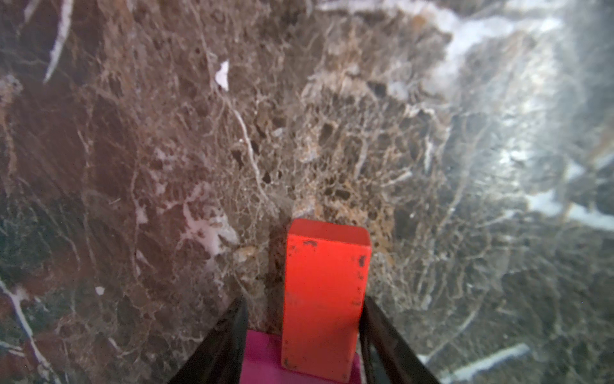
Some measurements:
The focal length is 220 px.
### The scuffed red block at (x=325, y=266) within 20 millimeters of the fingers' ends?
no

